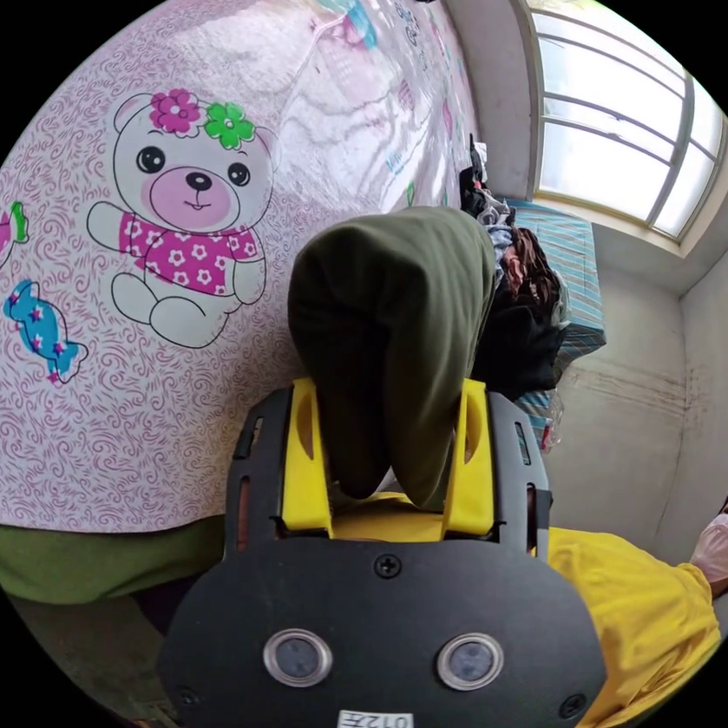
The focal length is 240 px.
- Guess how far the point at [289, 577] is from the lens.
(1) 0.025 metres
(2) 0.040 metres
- (2) 0.040 metres
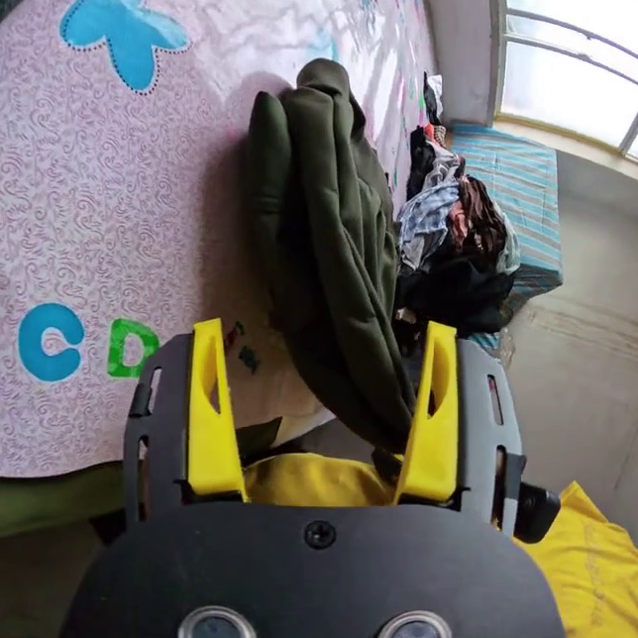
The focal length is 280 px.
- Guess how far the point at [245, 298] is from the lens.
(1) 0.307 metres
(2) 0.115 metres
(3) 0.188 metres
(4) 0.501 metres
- (1) 0.307 metres
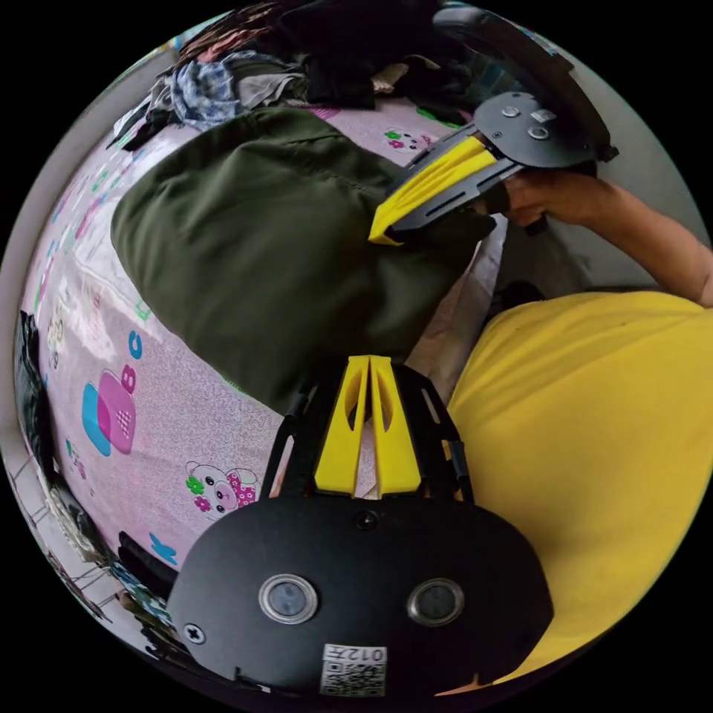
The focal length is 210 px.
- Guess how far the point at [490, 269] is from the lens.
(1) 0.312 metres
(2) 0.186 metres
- (1) 0.312 metres
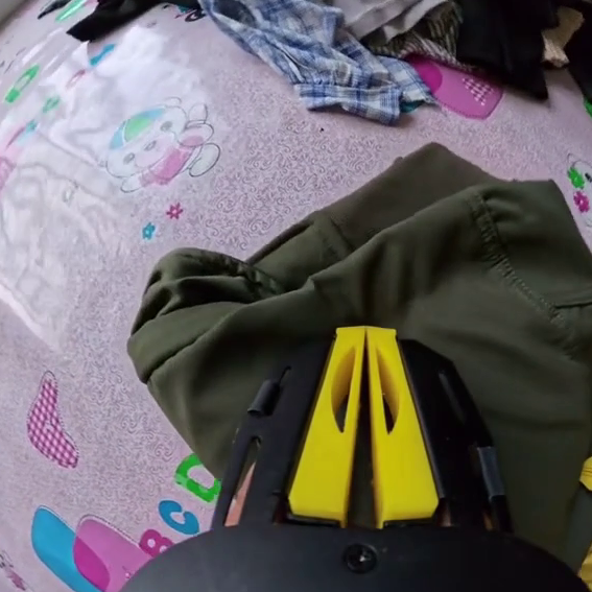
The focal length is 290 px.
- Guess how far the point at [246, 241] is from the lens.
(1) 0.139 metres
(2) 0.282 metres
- (2) 0.282 metres
